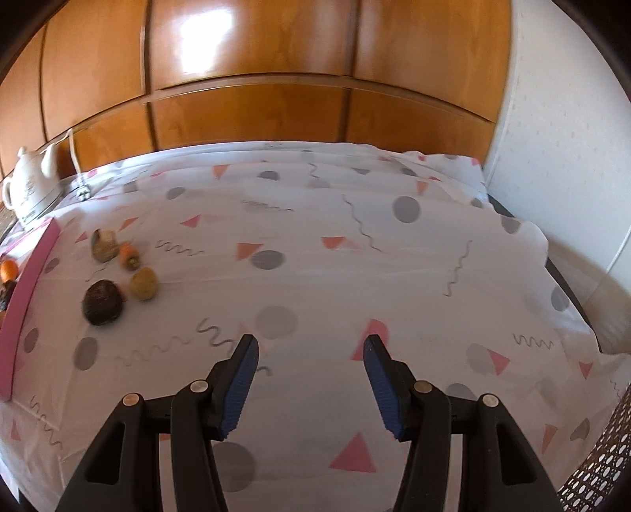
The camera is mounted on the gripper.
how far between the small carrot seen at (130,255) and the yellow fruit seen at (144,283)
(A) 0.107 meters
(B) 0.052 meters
B
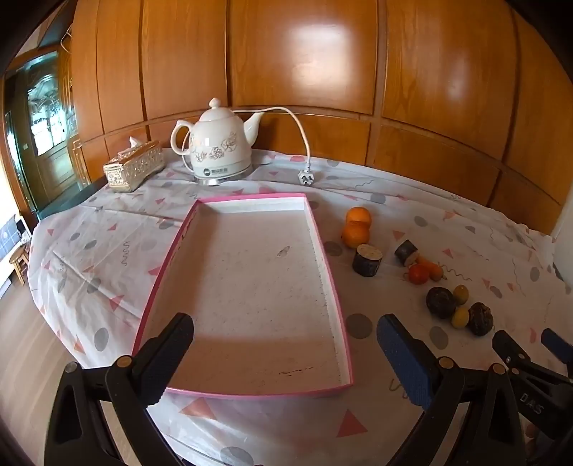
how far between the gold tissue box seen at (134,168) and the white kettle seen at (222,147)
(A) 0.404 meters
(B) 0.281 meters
B
